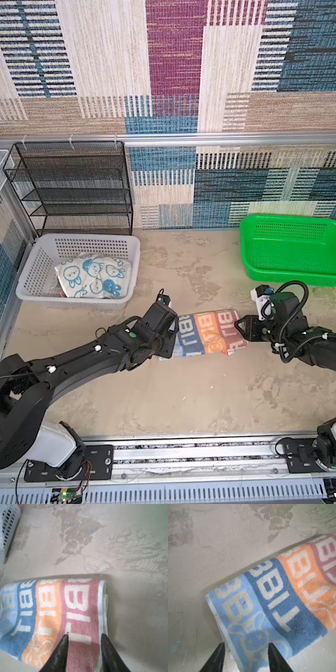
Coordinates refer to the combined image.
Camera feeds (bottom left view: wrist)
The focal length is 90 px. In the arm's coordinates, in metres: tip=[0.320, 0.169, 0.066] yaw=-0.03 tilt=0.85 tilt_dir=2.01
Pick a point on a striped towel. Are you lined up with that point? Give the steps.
Striped towel: at (53, 612)
Spot straight below the gripper: (96, 633)
Gap right in the picture ≈ -0.077 m
Gap up in the picture ≈ 0.027 m
Picture right, in the arm's axes = (cos(yaw), sin(yaw)) = (cos(-0.03), sin(-0.03)) = (1.000, -0.030)
Picture up, in the arm's axes = (-sin(yaw), cos(yaw)) = (0.030, 1.000)
Move = gap right × picture right + gap up × picture up = -0.077 × (1.000, -0.030) + 0.027 × (0.030, 1.000) = (-0.076, 0.029) m
Goal = tip + move = (0.320, 0.169) + (-0.076, 0.029) = (0.244, 0.198) m
Length of the move = √((-0.076)² + 0.029²) = 0.081 m
Lined up (within 0.02 m)? 0.081 ≥ 0.02, so no
